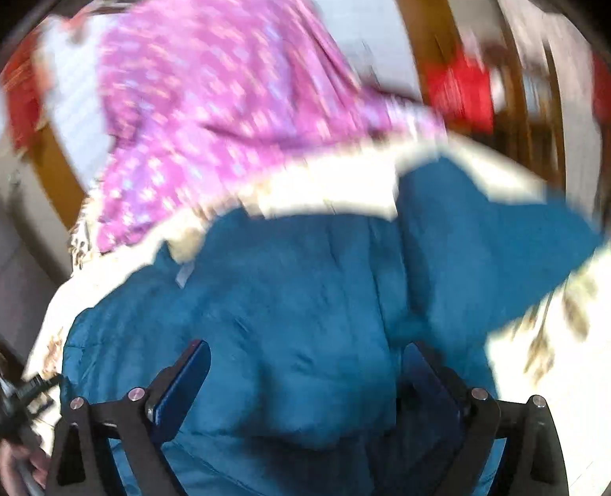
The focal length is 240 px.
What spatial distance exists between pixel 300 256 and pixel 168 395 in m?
0.216

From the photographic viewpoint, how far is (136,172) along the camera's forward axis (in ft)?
2.048

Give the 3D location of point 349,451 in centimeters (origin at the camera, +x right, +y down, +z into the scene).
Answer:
(2.8, 12.6, 11.1)

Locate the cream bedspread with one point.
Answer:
(555, 389)

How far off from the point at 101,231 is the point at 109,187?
15.3 cm

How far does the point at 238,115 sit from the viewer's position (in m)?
0.766

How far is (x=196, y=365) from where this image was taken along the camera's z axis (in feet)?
0.299

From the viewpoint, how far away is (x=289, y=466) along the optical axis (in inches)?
4.25

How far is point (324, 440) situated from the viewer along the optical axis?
0.121 metres

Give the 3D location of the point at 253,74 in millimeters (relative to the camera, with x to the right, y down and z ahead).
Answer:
(-180, -633, 700)

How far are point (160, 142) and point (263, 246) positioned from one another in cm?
69.3

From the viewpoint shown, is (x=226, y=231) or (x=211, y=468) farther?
(x=226, y=231)

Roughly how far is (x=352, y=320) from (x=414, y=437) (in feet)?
0.359

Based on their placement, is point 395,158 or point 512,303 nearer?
point 512,303

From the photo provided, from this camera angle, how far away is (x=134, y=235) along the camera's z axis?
1.950ft

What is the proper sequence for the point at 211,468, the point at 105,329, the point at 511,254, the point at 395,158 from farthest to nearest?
the point at 395,158 → the point at 105,329 → the point at 511,254 → the point at 211,468

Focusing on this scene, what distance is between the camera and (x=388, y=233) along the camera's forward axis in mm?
250

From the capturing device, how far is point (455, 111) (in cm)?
73.5
